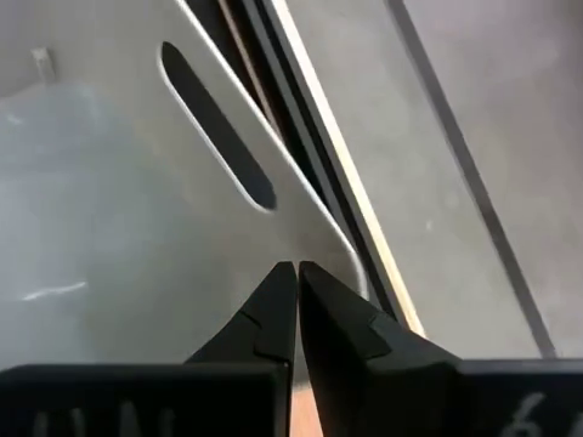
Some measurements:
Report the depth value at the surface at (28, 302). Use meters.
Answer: Around 0.173m.
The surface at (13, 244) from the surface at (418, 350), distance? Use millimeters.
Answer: 185mm or so.
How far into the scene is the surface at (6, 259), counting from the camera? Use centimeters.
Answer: The surface at (6, 259) sits about 17.2cm away.
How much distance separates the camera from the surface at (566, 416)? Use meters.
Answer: The camera is 0.039m from the surface at (566, 416).
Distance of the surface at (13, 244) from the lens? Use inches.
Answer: It's 6.8in away.
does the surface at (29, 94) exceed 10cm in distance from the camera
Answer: Yes
